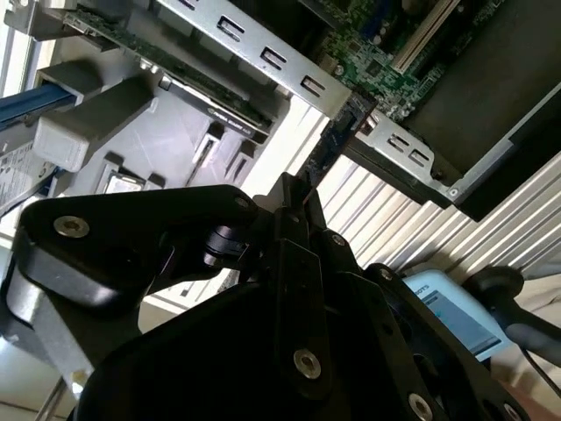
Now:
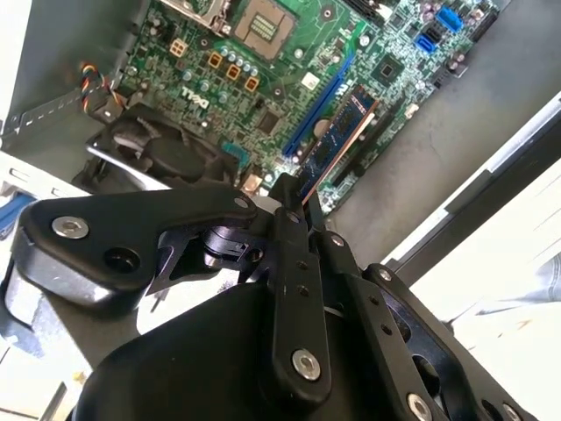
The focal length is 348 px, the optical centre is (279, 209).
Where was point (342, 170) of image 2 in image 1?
[426, 61]
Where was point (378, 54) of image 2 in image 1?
out of view
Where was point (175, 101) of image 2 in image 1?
out of view
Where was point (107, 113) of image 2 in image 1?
out of view
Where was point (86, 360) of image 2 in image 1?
on the gripper
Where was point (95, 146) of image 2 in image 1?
out of view
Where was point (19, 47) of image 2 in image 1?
out of view
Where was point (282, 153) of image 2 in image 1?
[360, 35]
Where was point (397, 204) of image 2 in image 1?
[519, 71]
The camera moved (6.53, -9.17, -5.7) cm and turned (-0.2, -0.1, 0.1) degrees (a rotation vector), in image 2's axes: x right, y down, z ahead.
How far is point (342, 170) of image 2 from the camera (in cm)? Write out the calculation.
In image 1: (426, 61)
Lens distortion: small
Without the rotation = (426, 61) rotated by (0.2, 0.1, -0.1) degrees = (427, 59)
Shift in y = 59 - 170 = -111 px
Pixels from centre = 59 - 209 = -150 px
Depth = (focal length × move down - pixels from centre × move ahead) / shift = (348 × (-9.17) - (-150) × (-5.7)) / (-111) = (-3191.16 - 855) / (-111) = -4046.16 / (-111) = 36.5 cm
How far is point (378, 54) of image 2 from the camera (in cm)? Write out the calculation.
In image 1: out of view, so can't triangulate
Estimated depth ≈ 30.0 cm
